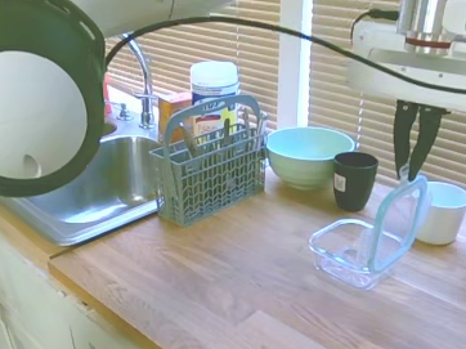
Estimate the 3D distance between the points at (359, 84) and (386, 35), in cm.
6.6
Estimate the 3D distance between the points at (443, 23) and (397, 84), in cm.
9.0
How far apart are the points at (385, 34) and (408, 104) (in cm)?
8.6
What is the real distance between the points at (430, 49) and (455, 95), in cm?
5.8
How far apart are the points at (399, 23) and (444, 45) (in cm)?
5.5
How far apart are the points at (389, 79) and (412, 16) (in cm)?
8.0
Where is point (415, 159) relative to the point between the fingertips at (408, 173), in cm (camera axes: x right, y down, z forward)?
0.1, -1.5, -2.3
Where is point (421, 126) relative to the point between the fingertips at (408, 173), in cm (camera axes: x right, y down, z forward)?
0.2, -5.1, -4.1
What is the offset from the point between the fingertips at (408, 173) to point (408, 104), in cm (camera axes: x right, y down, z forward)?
-1.2, -7.7, -3.9
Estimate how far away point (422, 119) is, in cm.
59.3
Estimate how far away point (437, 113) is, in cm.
58.0
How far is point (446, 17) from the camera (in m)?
0.514
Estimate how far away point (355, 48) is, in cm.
61.4
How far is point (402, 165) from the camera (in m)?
0.629
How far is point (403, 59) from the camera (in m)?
0.582
